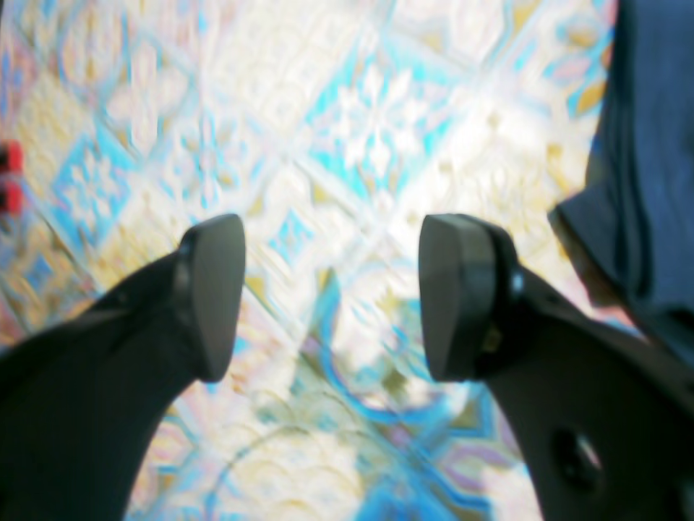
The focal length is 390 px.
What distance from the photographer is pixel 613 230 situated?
0.594 ft

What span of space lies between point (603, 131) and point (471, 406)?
148 mm

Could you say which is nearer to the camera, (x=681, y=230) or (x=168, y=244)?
(x=681, y=230)

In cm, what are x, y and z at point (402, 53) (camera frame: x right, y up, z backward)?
(3.2, 12.1, -23.0)

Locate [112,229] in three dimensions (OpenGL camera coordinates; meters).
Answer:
(-0.184, 0.024, -0.306)

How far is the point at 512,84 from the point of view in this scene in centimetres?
20.5

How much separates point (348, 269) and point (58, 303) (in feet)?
0.863

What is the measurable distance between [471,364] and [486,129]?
0.513 feet

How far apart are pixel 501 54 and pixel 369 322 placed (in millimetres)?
160

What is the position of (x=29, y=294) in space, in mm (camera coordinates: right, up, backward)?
(-282, -30, -344)

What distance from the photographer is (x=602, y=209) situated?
18.4 centimetres

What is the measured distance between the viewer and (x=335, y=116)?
0.243 m

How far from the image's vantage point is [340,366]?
0.743 feet

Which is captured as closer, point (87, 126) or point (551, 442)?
point (551, 442)

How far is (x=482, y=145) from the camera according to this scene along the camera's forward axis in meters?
0.208

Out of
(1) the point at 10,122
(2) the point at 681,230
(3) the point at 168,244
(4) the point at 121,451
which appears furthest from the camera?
(1) the point at 10,122

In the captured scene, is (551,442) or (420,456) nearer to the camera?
(551,442)

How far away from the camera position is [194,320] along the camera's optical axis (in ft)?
0.277

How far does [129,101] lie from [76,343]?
0.313 m

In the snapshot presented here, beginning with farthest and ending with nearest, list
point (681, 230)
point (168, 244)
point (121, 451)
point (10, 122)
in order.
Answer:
1. point (10, 122)
2. point (168, 244)
3. point (681, 230)
4. point (121, 451)

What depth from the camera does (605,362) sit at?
62 mm

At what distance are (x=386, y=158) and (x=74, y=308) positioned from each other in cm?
27.9

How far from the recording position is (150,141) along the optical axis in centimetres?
30.0
